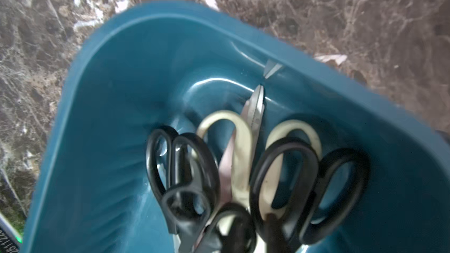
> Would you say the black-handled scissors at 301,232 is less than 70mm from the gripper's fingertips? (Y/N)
Y
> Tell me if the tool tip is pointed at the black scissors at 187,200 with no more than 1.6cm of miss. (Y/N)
N
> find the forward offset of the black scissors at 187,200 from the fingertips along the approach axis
0.016m
